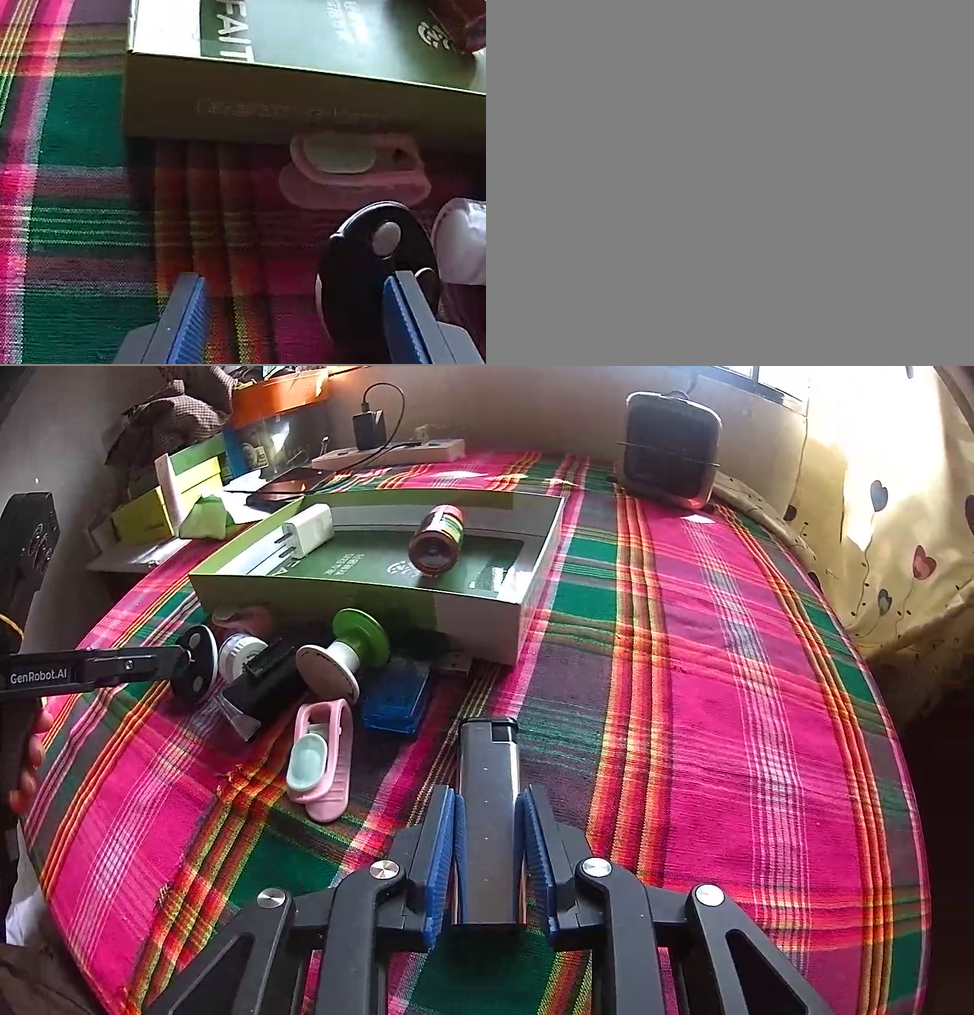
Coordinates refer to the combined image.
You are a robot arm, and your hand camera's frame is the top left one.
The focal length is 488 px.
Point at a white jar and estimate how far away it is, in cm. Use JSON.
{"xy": [474, 245], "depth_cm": 13.7}
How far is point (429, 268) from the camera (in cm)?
12.8
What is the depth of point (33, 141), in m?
0.139
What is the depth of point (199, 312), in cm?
10.7
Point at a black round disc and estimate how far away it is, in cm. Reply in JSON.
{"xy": [373, 270], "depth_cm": 12.2}
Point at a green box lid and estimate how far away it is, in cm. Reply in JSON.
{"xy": [356, 118], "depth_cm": 15.5}
